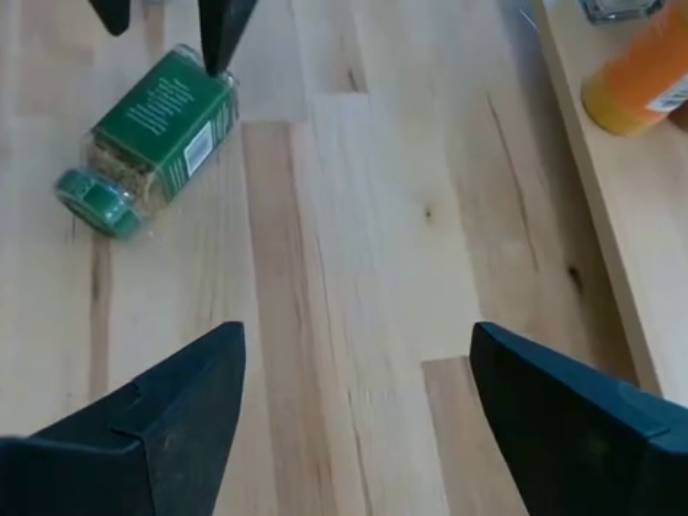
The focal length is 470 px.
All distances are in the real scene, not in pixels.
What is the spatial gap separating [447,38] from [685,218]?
19.6cm

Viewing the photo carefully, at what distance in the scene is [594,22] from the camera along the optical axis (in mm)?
316

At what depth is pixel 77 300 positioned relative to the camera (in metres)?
0.24

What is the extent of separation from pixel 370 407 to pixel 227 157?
0.550 ft

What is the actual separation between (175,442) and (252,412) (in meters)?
0.18

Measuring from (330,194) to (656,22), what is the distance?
18.8 centimetres

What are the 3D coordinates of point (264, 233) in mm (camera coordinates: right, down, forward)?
(-47, -14, 272)

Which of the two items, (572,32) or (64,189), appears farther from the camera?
(572,32)

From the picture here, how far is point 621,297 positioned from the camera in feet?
0.87

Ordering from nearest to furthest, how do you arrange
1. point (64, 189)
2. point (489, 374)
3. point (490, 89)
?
point (489, 374)
point (64, 189)
point (490, 89)

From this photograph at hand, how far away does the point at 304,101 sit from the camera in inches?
12.09

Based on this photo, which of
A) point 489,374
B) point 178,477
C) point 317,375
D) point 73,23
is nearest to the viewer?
point 178,477

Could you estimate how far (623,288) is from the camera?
26.3 centimetres

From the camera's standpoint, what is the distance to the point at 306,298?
26.5 cm

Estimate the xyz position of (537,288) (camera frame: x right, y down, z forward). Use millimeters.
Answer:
(119, 19, 298)

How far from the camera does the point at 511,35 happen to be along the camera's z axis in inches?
14.30

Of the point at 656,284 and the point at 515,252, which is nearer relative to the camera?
the point at 656,284

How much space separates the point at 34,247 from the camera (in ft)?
0.79

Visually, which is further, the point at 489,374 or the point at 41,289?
the point at 41,289

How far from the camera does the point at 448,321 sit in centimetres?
27.8

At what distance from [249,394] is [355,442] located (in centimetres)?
6.1

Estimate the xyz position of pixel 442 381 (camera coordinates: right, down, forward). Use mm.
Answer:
(55, 69, 266)

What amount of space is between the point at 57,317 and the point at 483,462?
0.783 feet
